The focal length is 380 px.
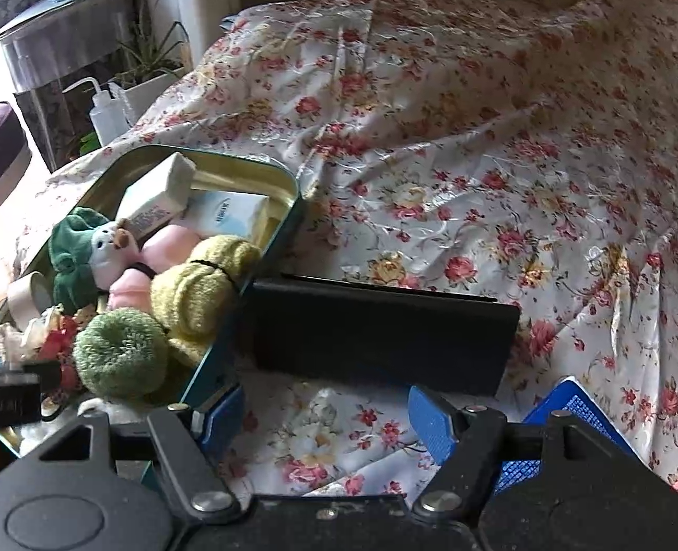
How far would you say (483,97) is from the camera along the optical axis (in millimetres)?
392

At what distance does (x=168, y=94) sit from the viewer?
428mm

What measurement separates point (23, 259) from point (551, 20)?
32.59 inches

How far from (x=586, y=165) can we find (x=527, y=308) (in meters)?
0.215

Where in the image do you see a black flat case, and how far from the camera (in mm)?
(377, 331), 233 mm

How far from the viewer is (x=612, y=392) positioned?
0.233m

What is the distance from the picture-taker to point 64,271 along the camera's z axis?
0.247m

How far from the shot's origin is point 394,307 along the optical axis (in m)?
0.228

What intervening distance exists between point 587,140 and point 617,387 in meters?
0.313

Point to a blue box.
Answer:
(575,409)

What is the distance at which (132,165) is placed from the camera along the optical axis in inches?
13.95

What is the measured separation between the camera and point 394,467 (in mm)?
227

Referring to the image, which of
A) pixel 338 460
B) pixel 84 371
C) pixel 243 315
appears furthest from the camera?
pixel 243 315

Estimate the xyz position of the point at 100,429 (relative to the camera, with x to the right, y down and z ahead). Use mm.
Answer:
(-54, 34, 71)

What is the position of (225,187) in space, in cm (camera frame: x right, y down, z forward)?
(-10.6, -8.4, 35.0)

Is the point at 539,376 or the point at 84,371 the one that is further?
the point at 539,376

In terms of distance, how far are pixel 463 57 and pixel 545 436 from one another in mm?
421

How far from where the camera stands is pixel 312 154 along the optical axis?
366 millimetres

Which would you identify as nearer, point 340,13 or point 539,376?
point 539,376
